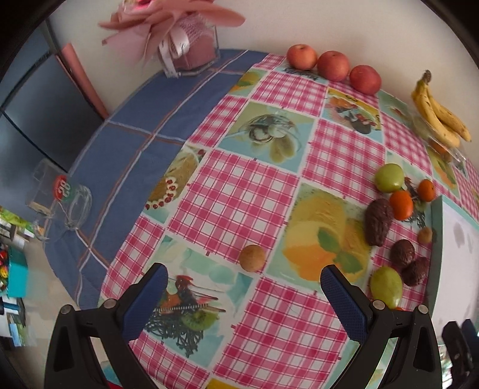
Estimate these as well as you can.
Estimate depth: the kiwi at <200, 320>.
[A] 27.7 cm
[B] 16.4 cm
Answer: [B]
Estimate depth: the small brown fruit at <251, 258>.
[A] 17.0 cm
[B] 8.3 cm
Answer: [A]
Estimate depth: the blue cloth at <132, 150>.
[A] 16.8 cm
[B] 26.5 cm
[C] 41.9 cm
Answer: [B]
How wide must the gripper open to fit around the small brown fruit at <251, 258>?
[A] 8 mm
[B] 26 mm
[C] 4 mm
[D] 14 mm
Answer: [B]
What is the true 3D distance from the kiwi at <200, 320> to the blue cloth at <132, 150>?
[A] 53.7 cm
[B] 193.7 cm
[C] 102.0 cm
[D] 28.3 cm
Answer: [D]
